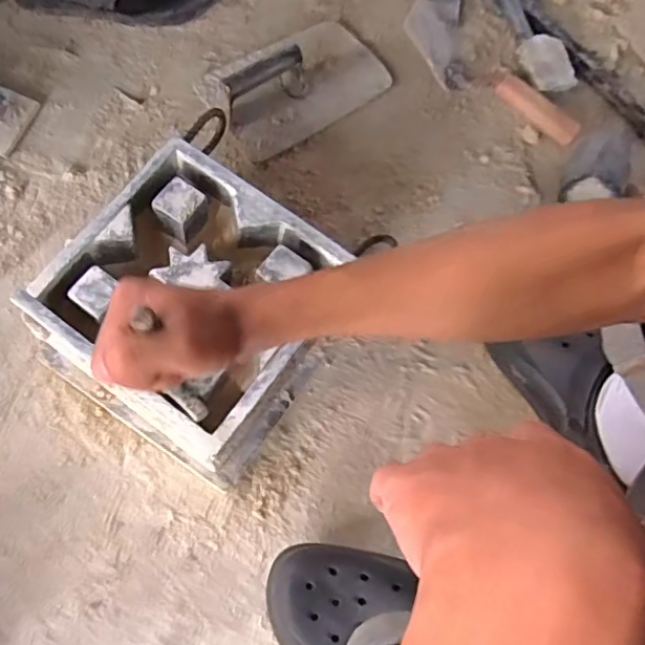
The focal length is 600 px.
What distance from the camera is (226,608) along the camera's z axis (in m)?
0.56

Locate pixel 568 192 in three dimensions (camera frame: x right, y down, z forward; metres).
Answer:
(0.288, -0.154, 0.781)

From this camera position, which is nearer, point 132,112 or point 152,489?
point 152,489

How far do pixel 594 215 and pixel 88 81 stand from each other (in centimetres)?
64.6

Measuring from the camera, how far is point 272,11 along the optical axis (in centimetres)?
82.3

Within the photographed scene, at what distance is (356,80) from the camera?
0.80 meters

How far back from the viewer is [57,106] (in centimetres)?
72.8

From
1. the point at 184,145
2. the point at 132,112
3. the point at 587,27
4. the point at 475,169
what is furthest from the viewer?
the point at 587,27

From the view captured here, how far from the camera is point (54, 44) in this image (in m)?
0.75

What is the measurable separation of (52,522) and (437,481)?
0.48 metres

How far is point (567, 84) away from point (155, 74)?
1.774 feet

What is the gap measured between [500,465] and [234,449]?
1.416 feet

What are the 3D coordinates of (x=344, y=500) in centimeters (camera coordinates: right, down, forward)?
(2.0, 18.5, 62.0)

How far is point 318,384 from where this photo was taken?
0.66 m

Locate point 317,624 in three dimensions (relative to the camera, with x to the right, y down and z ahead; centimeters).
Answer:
(-0.6, 26.2, 50.9)

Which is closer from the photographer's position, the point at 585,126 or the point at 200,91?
the point at 200,91

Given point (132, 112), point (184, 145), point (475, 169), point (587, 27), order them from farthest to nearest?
point (587, 27), point (475, 169), point (132, 112), point (184, 145)

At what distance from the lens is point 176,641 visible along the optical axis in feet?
1.76

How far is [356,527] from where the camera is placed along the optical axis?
61.2cm

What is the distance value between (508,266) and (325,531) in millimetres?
355

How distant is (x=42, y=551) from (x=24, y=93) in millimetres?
552

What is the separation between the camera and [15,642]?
0.51 m
